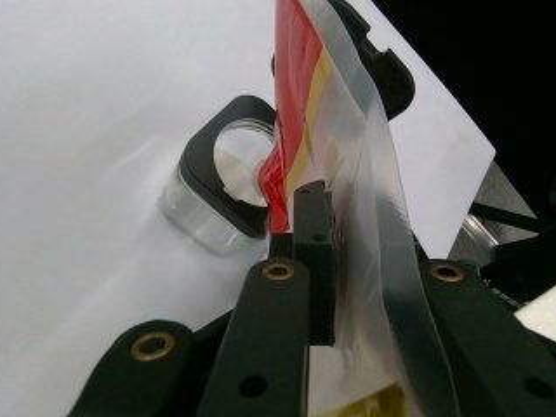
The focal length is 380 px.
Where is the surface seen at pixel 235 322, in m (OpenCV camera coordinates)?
(-0.007, 0.019, 0.064)

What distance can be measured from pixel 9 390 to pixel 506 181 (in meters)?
1.60

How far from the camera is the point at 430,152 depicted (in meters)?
0.43

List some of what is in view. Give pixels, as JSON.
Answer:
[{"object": "film", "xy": [341, 230]}, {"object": "bag", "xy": [360, 195]}]

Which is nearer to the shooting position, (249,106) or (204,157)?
(204,157)

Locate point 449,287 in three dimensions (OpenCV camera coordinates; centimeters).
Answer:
(3.2, 1.5, 6.9)

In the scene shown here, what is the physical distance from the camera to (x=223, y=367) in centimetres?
5.5

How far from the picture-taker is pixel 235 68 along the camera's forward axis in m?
0.34

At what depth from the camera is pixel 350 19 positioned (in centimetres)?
18.2

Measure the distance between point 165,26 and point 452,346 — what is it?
0.34 m

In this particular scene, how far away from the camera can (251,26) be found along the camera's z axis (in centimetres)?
36.0

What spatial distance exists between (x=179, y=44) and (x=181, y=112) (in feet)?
0.21

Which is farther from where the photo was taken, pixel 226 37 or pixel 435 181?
pixel 435 181

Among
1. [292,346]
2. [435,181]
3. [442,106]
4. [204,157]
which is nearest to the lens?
[292,346]

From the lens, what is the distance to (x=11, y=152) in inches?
9.58

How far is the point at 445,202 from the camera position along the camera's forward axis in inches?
16.27

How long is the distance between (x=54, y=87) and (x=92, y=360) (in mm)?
183

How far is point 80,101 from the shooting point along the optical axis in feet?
0.89
